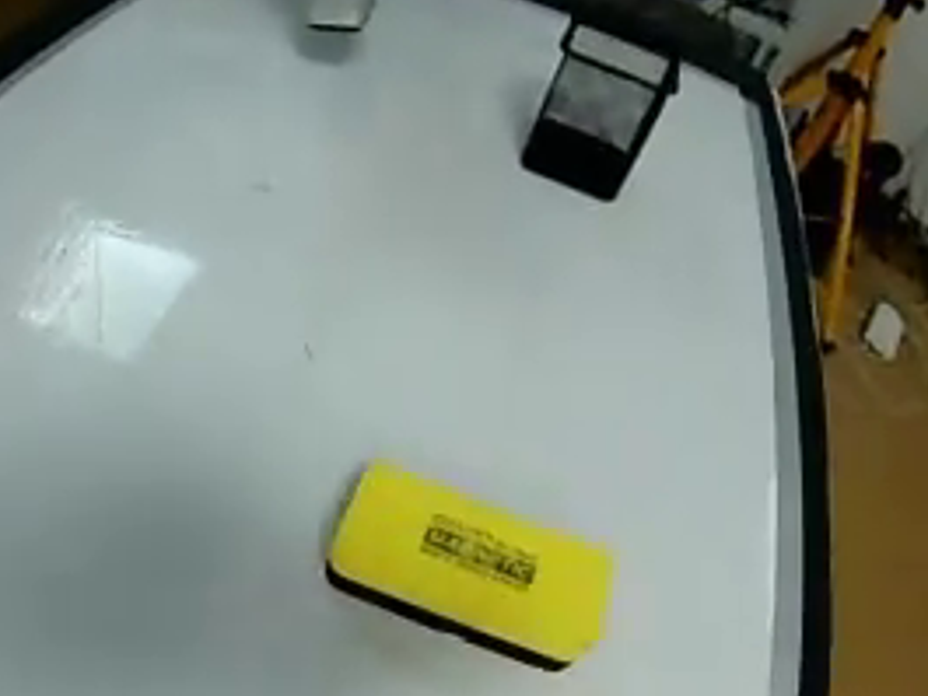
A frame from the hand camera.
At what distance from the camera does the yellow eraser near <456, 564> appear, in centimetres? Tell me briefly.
Looking through the camera, the yellow eraser near <456, 564> is about 28.4 cm away.
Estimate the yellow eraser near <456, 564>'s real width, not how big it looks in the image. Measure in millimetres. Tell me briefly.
A grasp on the yellow eraser near <456, 564> requires a jaw opening of about 53 mm.
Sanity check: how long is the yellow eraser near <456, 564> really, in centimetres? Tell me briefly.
The estimate for the length of the yellow eraser near <456, 564> is 11.1 cm.
